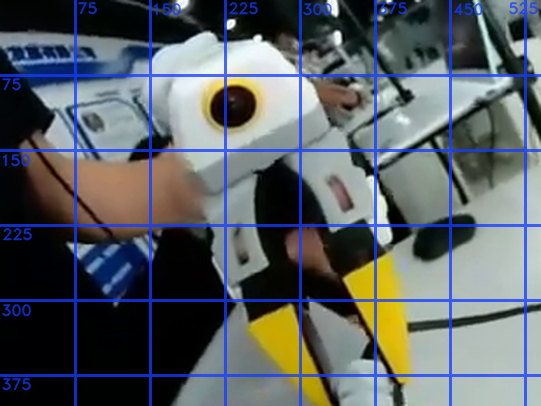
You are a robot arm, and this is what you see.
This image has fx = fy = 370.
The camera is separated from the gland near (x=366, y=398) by 105 millimeters.
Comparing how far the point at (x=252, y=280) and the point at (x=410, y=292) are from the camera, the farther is the point at (x=410, y=292).
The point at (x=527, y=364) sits 236 millimeters from the camera.
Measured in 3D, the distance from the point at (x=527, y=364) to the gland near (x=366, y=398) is 236 millimeters.
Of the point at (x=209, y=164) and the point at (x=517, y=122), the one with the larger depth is the point at (x=517, y=122).
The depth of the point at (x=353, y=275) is 143 millimeters.
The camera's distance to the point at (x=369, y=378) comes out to 108 millimeters.
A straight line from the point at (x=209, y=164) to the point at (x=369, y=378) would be 120 millimeters long.
